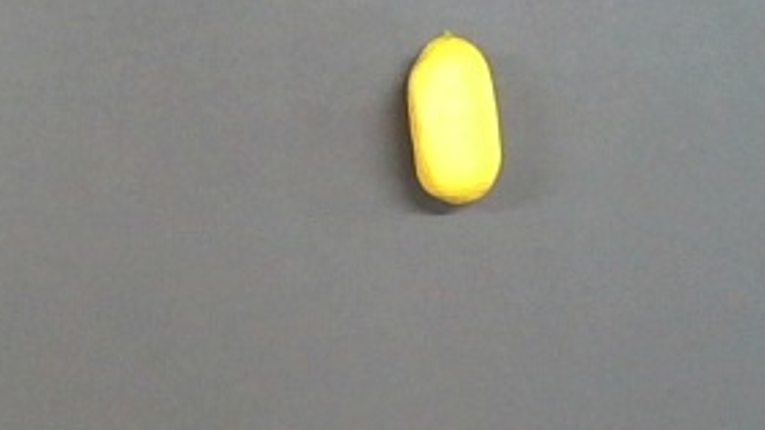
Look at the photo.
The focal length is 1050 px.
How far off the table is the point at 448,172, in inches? It's 1.6 inches up.
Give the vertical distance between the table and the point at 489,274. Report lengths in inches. Its height is 0.0 inches.
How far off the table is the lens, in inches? It's 23.2 inches up.
